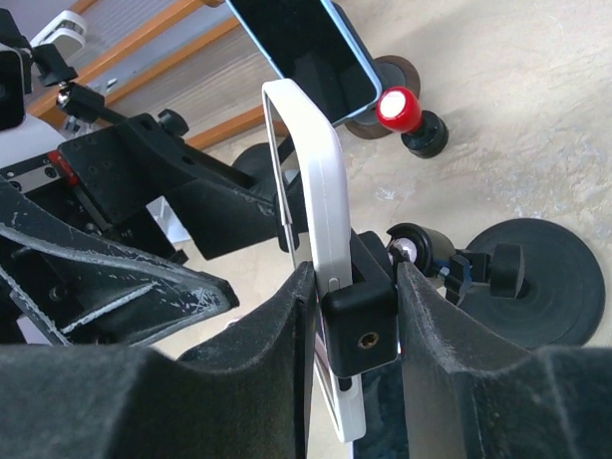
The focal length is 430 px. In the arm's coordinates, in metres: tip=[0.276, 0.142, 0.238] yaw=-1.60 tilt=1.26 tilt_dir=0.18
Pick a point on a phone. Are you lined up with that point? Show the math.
Phone: at (286, 13)
Spot straight below the gripper: (359, 271)
Offset right in the picture: about -0.130 m
Offset up in the picture: about 0.247 m
Picture right, in the arm's axes = (cos(yaw), sin(yaw)) = (cos(-1.60), sin(-1.60)) = (-0.029, -1.000)
Picture up, in the arm's axes = (-sin(yaw), cos(yaw)) = (1.000, -0.029)
Move = offset right * picture right + offset up * picture up = -0.130 * (-0.029, -1.000) + 0.247 * (1.000, -0.029) = (0.251, 0.123) m
New position = tip + move = (0.276, 0.142) + (0.251, 0.123) = (0.527, 0.265) m
Distance to move = sqrt(0.251^2 + 0.123^2) = 0.280 m
Lined up (within 0.02 m)? 0.280 >= 0.02, so no
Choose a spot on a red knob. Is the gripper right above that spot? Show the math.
Red knob: at (398, 106)
Spot straight below the gripper: (359, 271)
Offset right in the picture: about -0.062 m (as if seen from straight overhead; perspective puts the point's pixel right of the landing spot)
Offset up in the picture: about 0.169 m
Picture right, in the arm's axes = (cos(yaw), sin(yaw)) = (cos(-1.60), sin(-1.60)) = (-0.029, -1.000)
Picture up, in the arm's axes = (-sin(yaw), cos(yaw)) = (1.000, -0.029)
Move = offset right * picture right + offset up * picture up = -0.062 * (-0.029, -1.000) + 0.169 * (1.000, -0.029) = (0.171, 0.057) m
New position = tip + move = (0.276, 0.142) + (0.171, 0.057) = (0.447, 0.199) m
Distance to move = sqrt(0.171^2 + 0.057^2) = 0.180 m
Lined up (within 0.02 m)? 0.180 >= 0.02, so no
